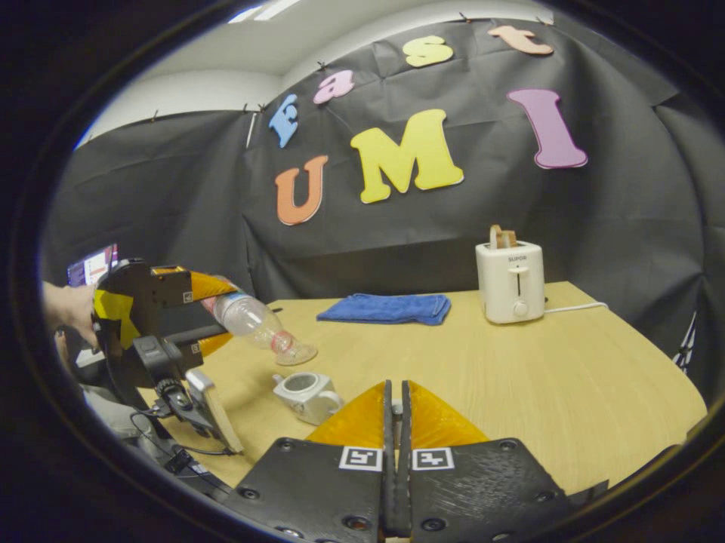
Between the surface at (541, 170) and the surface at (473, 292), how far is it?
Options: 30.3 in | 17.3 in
17.3 in
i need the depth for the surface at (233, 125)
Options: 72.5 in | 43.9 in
43.9 in
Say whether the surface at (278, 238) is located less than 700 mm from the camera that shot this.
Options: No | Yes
No
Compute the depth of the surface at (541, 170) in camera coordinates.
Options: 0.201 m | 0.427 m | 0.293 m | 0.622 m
0.427 m
